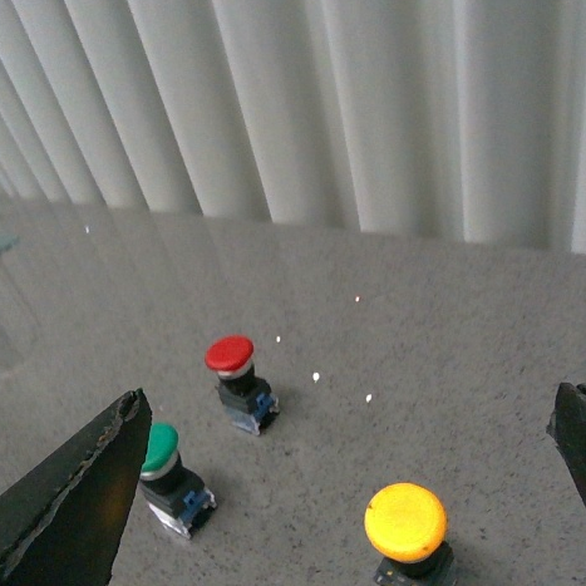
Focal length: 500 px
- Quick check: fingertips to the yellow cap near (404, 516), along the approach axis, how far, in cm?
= 7.4
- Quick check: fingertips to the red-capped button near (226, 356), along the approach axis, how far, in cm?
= 21.8
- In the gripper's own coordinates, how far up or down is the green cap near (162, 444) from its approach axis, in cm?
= 16.7 down
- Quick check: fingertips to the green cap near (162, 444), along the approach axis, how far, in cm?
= 14.3
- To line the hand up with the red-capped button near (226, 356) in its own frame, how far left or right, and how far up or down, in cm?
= 5.9 left, then 15.6 down
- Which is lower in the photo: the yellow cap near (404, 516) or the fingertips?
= The yellow cap near (404, 516)
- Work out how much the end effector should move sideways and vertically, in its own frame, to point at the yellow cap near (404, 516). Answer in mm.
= 43 right, then 140 down
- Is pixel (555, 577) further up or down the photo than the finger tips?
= Down
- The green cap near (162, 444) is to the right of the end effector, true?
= No
